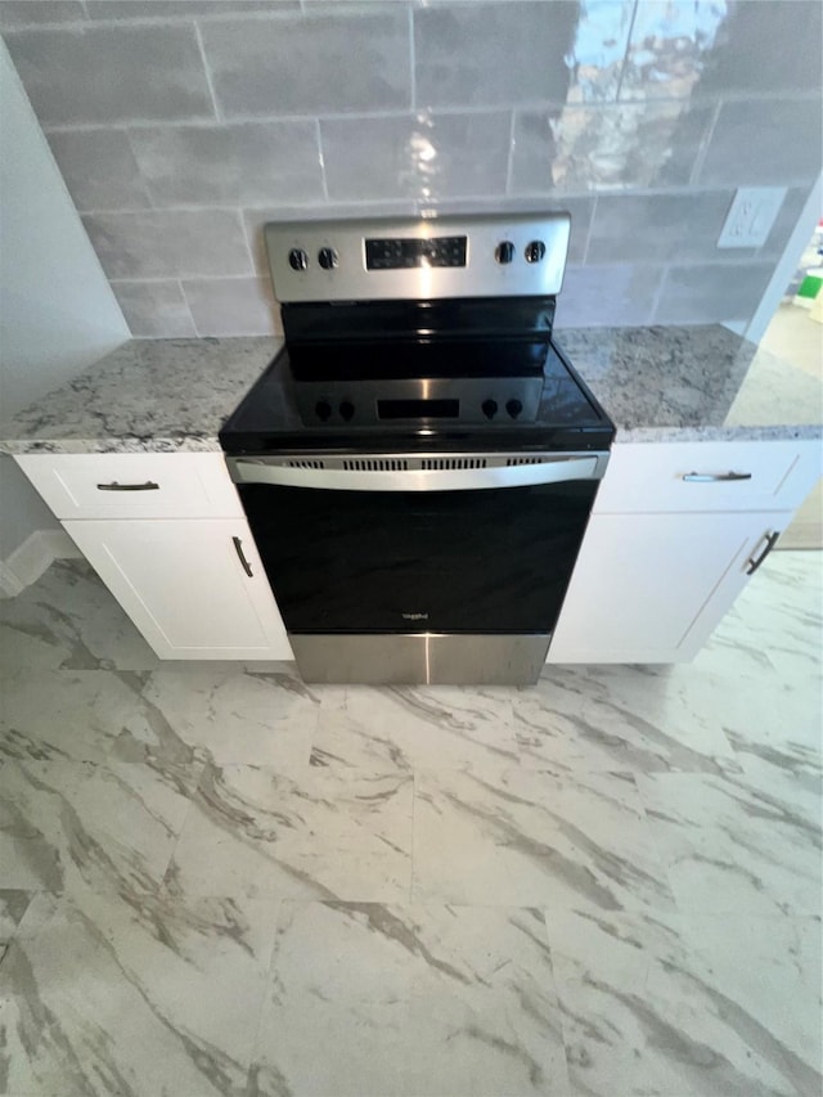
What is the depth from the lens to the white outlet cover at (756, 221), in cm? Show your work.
Opposite edges: (717, 248), (786, 187)
True span across the view ≈ 21.4 cm
Apparent span = √((786 - 717)² + (248 - 187)²) = 92 px
Focal length ≈ 470 px
Depth = focal length × true span / apparent span = 470 × 21.4 / 92 = 109.3 cm
